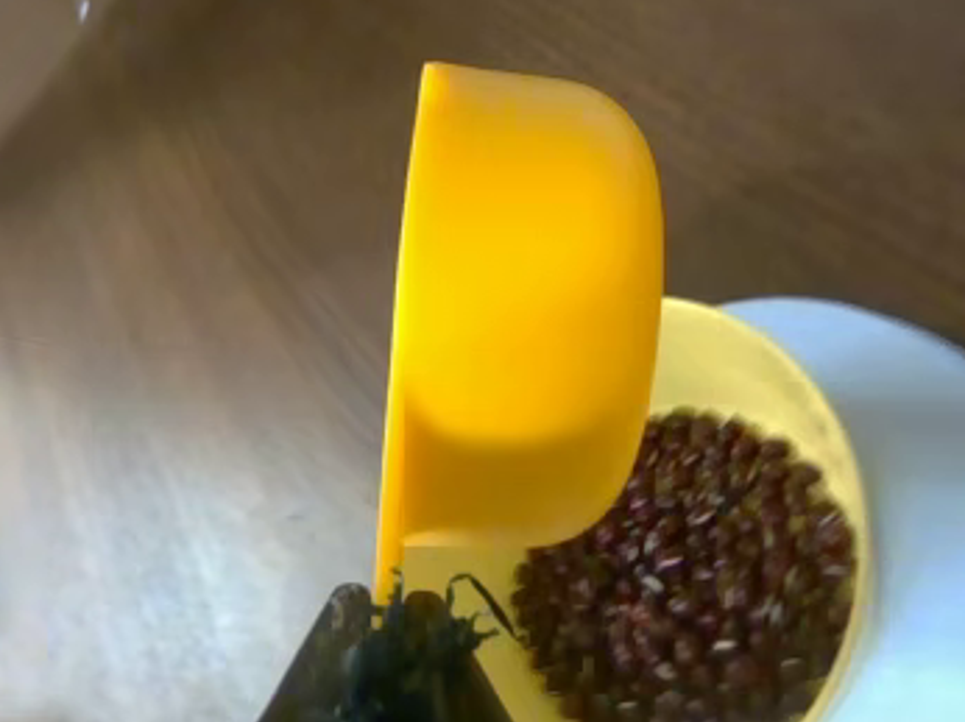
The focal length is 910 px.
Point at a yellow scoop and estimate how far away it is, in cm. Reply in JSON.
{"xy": [531, 246], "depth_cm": 9.5}
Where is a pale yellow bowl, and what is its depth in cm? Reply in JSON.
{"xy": [729, 374], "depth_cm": 22.5}
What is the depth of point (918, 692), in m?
0.191
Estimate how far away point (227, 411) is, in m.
0.459
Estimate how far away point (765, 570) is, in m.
0.212
